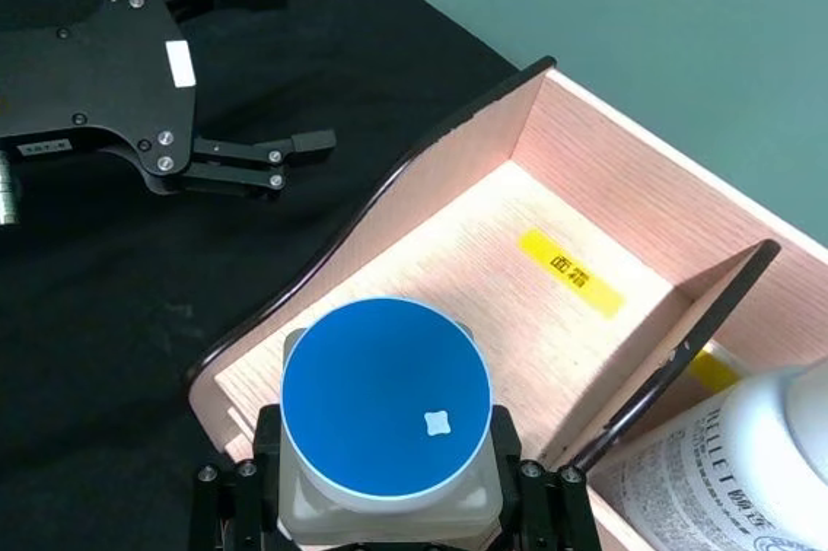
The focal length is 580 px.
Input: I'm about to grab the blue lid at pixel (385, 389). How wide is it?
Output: Roughly 4.6 cm
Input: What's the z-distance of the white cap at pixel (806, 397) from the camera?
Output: Roughly 12.6 cm
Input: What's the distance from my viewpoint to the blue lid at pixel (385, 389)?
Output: Roughly 12.7 cm
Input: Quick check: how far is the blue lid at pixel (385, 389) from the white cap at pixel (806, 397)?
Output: Roughly 9.3 cm
